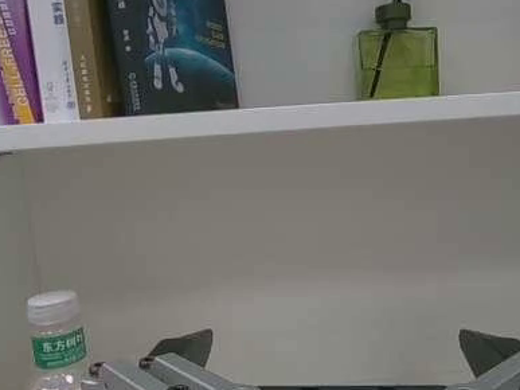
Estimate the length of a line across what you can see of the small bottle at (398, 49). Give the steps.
Physical size ~ 8.8 cm
Endpoints: (359, 51), (437, 49)
Size in the image = sqrt((437 - 359)**2 + (51 - 49)**2) = 78 px
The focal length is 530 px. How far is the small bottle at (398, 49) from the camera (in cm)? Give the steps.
Depth = focal length * physical size / size in the image = 530 * 8.8 / 78 = 59.8 cm
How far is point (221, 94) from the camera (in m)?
0.569
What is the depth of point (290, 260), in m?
0.662
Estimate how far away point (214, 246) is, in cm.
65.2
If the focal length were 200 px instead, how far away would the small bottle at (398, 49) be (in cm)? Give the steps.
Depth = focal length * physical size / size in the image = 200 * 8.8 / 78 = 22.6 cm
